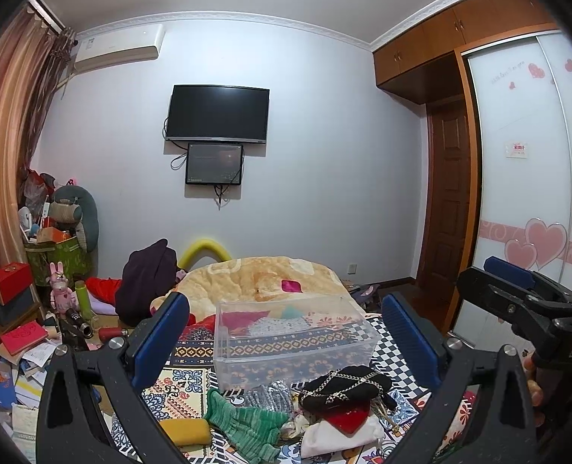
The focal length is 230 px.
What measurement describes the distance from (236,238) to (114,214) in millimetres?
982

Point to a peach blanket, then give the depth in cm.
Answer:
[263, 279], 93.6 cm

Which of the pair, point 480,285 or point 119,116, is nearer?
point 480,285

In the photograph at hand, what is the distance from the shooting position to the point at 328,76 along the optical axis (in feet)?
5.46

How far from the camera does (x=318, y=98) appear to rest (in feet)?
5.50

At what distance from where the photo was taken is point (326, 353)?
29.6 cm

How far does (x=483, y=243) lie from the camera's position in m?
1.01

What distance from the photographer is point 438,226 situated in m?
1.98

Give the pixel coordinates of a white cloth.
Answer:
[337, 438]

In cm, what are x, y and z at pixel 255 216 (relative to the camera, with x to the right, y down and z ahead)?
(-22.8, -11.5, 171.3)

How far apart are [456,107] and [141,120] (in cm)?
275.9

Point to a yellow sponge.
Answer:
(186,433)

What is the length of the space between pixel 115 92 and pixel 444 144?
2988 mm

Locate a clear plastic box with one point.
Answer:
(293,346)

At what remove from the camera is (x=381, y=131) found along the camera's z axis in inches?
74.82

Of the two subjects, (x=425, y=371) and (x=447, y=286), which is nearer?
(x=425, y=371)

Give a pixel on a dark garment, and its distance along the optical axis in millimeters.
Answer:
(146,282), 793 millimeters

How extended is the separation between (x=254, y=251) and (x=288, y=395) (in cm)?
152.9

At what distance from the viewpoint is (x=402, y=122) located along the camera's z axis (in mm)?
1962

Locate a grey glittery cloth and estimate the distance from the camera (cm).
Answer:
(269, 395), 24.7 cm

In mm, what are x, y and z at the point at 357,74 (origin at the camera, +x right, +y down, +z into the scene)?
(676, -1475, 1734)

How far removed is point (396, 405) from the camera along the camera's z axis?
0.769 ft

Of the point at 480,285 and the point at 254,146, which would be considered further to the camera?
the point at 254,146
